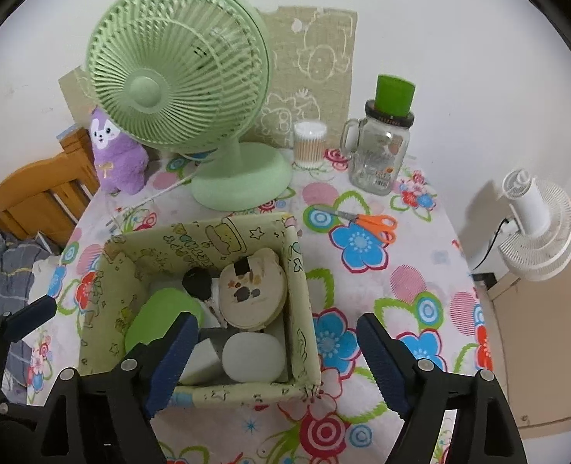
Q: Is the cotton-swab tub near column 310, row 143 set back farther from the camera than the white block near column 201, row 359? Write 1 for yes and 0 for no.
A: 1
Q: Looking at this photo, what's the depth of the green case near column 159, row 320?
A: approximately 19.5 cm
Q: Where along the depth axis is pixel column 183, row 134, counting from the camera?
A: approximately 21.4 cm
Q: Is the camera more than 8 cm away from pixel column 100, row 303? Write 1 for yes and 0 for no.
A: 1
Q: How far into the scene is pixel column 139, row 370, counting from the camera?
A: approximately 6.2 cm
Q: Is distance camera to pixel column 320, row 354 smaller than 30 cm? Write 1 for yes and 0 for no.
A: 1
